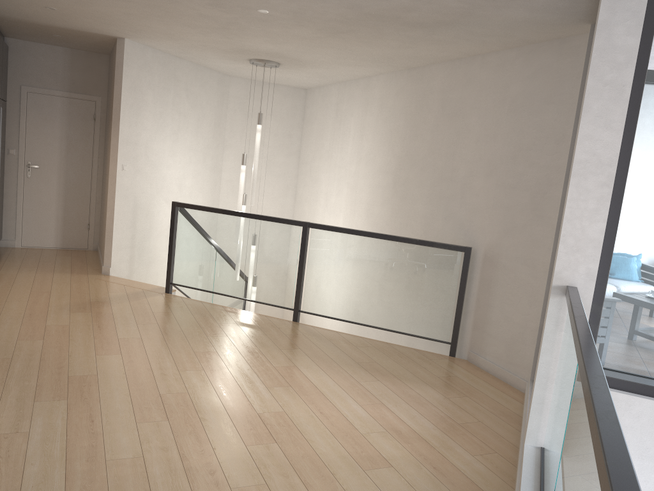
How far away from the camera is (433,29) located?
14.4 ft

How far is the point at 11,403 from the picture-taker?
3290 millimetres

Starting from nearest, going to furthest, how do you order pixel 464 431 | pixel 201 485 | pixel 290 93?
pixel 201 485
pixel 464 431
pixel 290 93

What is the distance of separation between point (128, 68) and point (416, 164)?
135 inches

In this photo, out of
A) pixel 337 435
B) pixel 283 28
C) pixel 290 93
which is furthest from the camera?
pixel 290 93

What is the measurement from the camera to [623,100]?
2757 millimetres

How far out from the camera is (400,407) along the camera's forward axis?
12.7ft

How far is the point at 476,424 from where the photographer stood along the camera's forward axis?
3.74 meters

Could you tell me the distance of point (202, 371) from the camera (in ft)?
13.4

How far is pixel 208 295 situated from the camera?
696 centimetres

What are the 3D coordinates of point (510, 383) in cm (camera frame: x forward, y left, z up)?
(454, -147, -110)

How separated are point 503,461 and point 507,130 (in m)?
2.68

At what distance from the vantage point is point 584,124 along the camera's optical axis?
283cm

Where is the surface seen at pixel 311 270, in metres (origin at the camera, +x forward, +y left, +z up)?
(5.54, 0.15, -0.24)

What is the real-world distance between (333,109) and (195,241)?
306cm

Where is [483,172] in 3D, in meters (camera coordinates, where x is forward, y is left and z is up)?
(4.97, -1.38, 0.64)

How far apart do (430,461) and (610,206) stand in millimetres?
1673

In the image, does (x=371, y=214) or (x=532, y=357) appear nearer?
(x=532, y=357)

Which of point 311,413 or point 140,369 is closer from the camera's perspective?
point 311,413

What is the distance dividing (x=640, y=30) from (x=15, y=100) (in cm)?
728

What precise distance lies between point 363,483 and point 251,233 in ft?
10.8

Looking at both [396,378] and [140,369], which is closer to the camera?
[140,369]

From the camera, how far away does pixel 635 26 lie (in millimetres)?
2712
